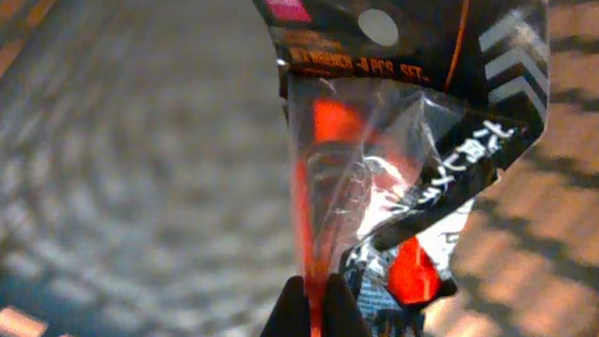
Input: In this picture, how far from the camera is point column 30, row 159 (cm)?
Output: 26.1 centimetres.
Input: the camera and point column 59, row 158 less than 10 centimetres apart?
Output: No.
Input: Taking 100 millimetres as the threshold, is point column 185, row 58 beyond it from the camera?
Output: Yes.
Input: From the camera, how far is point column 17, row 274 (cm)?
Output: 27.2 centimetres.
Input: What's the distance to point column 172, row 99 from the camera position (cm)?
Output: 26.3 centimetres.
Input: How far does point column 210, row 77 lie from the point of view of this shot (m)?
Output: 0.262 metres.
